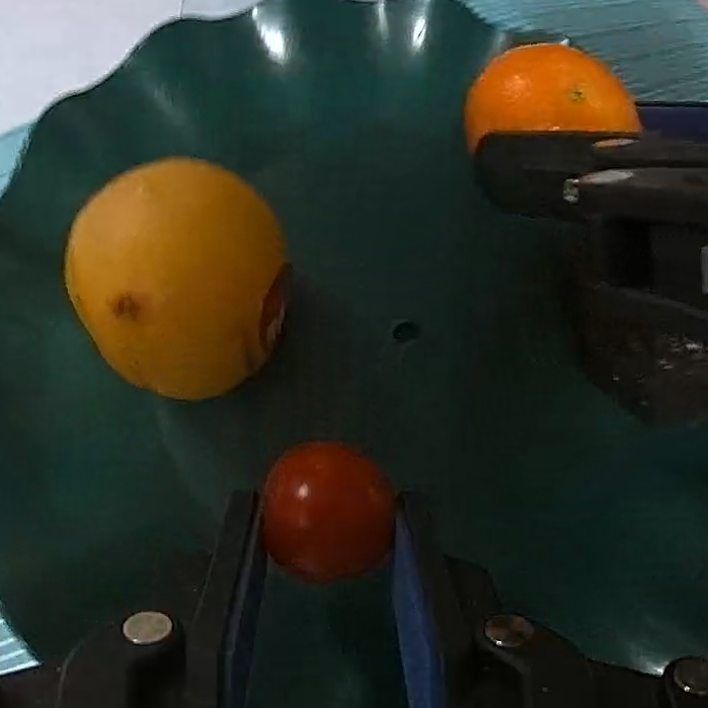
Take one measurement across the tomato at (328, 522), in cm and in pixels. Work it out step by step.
True size ~ 2.7 cm
Opposite edges: (328, 442), (328, 581)
Apparent size = 581 - 442 = 139 px
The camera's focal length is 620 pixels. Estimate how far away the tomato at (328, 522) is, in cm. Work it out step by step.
Distance from the camera = focal length * true size / apparent size = 620 * 2.7 / 139 = 12.0 cm
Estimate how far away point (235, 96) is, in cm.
17.8
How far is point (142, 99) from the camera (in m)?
0.167
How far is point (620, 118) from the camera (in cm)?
12.7
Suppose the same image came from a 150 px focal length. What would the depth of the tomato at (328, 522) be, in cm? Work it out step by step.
Distance from the camera = focal length * true size / apparent size = 150 * 2.7 / 139 = 2.9 cm
